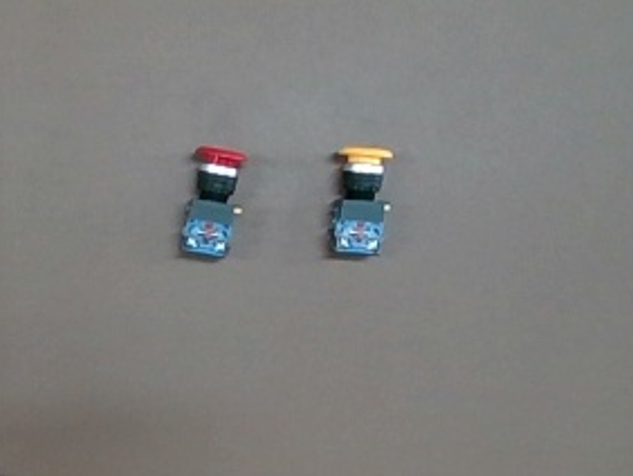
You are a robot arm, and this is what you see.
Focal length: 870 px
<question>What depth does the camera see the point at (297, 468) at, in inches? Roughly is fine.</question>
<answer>26 in</answer>
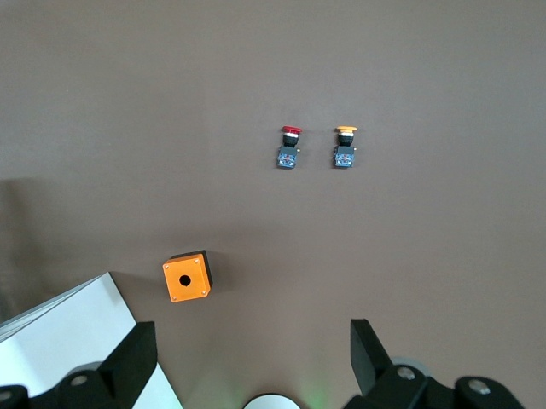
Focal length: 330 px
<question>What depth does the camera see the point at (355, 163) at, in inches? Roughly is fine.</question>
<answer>26 in</answer>
